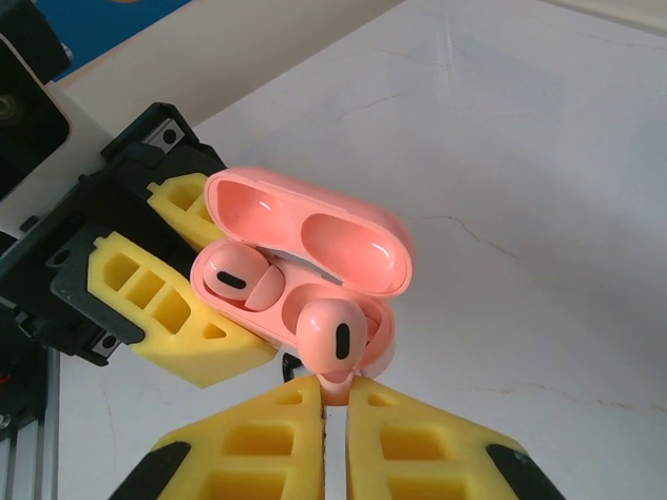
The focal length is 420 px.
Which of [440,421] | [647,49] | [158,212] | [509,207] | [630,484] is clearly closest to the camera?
[440,421]

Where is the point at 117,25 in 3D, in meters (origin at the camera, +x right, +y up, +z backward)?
(-0.296, 0.308, -0.562)

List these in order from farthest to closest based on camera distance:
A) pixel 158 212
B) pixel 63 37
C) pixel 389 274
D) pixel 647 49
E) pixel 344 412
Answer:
pixel 63 37 > pixel 647 49 > pixel 344 412 > pixel 158 212 > pixel 389 274

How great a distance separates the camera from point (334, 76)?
22.77 inches

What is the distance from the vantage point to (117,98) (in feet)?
2.030

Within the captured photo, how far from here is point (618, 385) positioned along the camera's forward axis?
0.836ft

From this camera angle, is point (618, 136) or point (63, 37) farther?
point (63, 37)

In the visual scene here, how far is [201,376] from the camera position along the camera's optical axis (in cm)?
12.9

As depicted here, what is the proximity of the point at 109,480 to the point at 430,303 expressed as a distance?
11.61 inches

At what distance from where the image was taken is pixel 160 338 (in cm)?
11.7

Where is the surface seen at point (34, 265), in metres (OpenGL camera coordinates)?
(-0.101, -0.005, -0.138)

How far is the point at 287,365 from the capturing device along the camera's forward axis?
1.092 feet

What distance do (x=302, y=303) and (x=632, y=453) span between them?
23.9cm

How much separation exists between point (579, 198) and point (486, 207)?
0.241 ft

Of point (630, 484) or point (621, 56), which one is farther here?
point (621, 56)

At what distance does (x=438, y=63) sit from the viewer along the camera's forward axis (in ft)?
1.694

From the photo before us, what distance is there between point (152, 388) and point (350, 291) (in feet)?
1.096

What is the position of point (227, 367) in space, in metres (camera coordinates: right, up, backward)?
(-0.032, -0.036, -0.126)

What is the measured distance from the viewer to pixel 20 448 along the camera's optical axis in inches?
15.00

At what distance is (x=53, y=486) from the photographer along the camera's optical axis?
0.345 metres

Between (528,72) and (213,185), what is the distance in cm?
45.8

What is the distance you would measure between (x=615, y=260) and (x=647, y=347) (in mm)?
67

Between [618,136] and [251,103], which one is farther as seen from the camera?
[251,103]
